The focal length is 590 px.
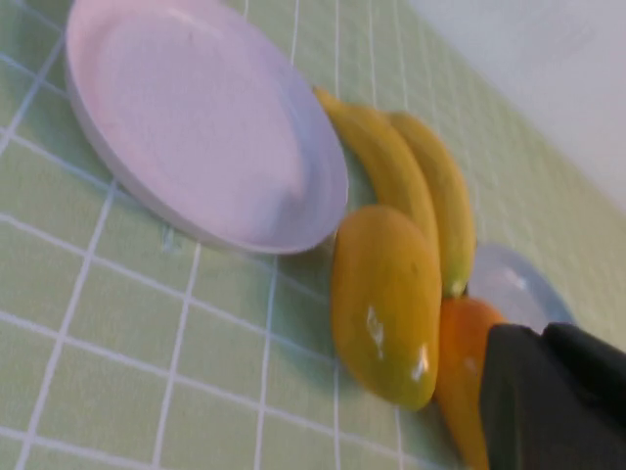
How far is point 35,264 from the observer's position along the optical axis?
23.4 centimetres

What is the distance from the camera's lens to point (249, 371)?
283 millimetres

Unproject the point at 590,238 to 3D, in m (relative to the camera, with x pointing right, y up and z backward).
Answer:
(0.380, 0.006, -0.807)

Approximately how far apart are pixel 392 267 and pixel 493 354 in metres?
0.206

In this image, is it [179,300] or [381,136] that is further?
[381,136]

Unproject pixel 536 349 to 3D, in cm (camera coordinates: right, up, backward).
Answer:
(3.7, -1.7, -9.8)

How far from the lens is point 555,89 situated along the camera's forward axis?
0.828 metres

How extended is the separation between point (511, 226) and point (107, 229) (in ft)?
1.552

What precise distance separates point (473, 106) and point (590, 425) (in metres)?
0.714

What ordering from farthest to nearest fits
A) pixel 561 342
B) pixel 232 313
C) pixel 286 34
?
pixel 286 34
pixel 232 313
pixel 561 342

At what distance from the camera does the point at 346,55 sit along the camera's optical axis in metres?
0.549

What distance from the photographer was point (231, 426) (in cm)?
26.1

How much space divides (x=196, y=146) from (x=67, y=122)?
7.2 centimetres

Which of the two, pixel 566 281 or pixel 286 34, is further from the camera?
pixel 566 281

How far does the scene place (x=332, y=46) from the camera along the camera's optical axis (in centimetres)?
53.5

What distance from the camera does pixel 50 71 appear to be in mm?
285

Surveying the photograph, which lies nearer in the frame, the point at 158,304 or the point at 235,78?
the point at 158,304

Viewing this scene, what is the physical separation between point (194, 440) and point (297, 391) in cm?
6.7

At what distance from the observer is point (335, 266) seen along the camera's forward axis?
33.3 cm

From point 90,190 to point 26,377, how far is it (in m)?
0.091

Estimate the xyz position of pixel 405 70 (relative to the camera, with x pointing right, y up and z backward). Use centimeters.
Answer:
(10.3, 18.6, -63.6)

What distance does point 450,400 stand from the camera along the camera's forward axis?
0.347 metres

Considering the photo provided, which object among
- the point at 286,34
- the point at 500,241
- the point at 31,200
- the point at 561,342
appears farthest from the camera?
the point at 500,241
